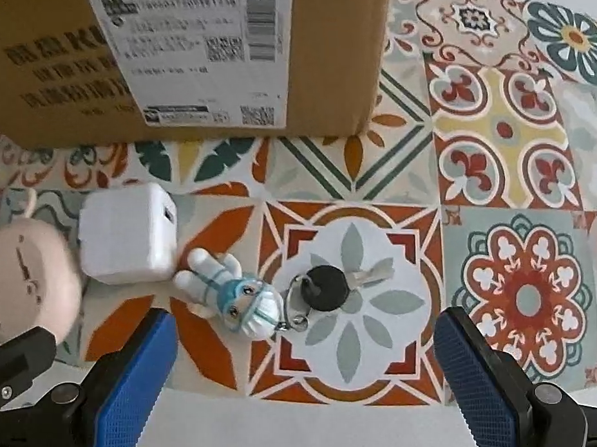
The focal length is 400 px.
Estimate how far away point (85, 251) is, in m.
0.17
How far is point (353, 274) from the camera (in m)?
0.18
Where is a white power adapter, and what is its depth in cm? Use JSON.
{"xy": [125, 227], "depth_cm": 17.0}
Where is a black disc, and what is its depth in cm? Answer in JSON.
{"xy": [326, 288], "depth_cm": 18.0}
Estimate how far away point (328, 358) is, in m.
0.17
